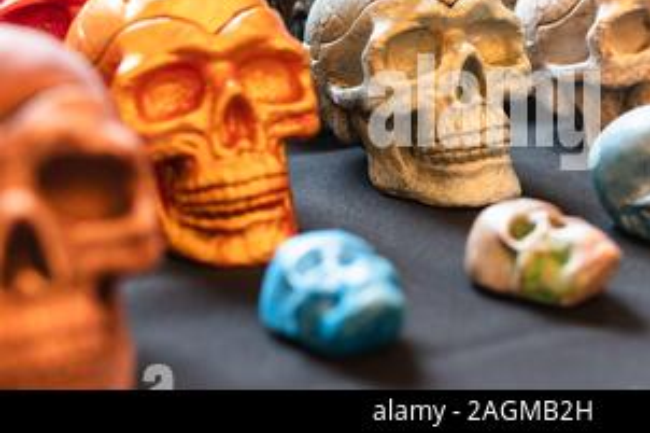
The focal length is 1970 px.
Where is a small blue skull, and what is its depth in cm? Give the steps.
Pixel: (332, 294)
Endpoints: (265, 274), (403, 315)
Size in pixels = √((403 - 265)² + (315 - 274)²) = 144 px
True size ≈ 5.9 cm
Distance = focal length × true size / size in pixels = 1970 × 5.9 / 144 = 80.7 cm
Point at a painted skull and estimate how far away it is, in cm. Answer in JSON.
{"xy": [205, 102], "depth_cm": 89.1}
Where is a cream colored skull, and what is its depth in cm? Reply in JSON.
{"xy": [420, 72], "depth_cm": 98.1}
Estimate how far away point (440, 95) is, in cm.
97.4
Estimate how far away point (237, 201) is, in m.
0.892
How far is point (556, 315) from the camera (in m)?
0.860
